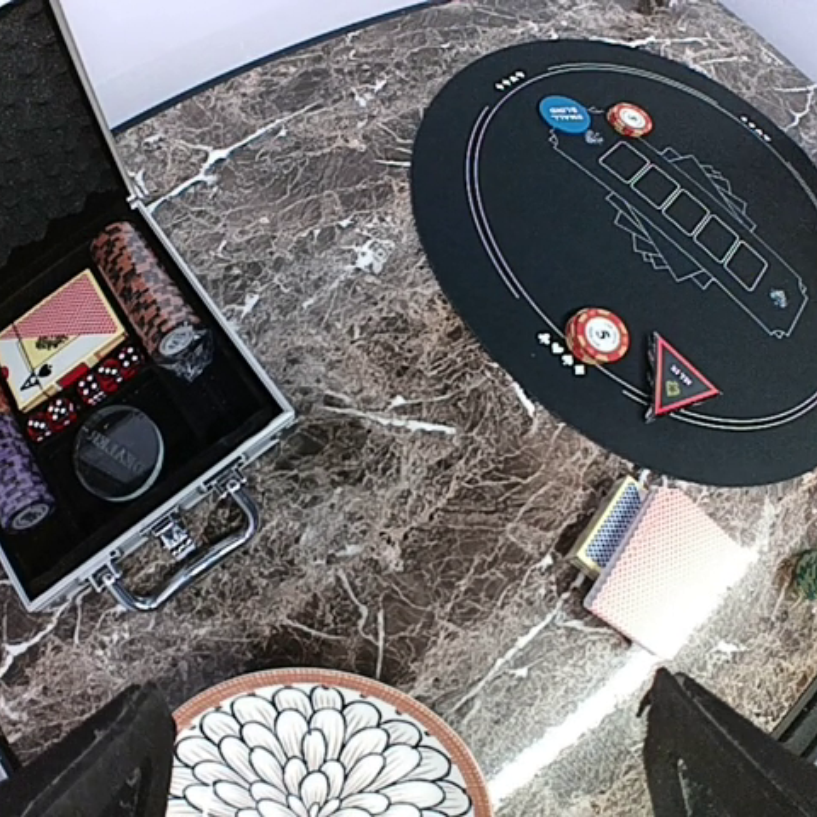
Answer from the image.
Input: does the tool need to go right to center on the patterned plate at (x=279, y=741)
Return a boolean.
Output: false
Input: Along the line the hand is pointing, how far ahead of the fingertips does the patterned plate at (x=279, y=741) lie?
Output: around 5.1 in
